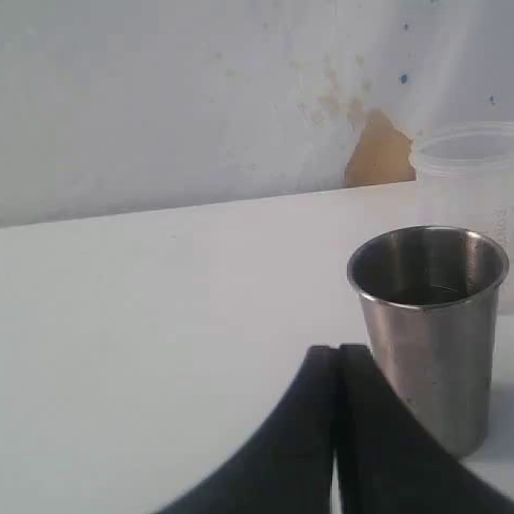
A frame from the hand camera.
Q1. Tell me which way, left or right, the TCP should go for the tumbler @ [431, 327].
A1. right

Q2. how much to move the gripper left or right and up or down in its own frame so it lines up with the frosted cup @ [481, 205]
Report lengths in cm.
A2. 11.6 centimetres to the right; 5.0 centimetres down

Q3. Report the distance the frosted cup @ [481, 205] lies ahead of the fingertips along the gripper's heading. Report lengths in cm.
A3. about 28.8 centimetres

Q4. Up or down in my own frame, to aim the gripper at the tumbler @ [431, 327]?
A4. down

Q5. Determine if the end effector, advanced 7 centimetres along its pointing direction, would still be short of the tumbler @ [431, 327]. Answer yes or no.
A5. yes

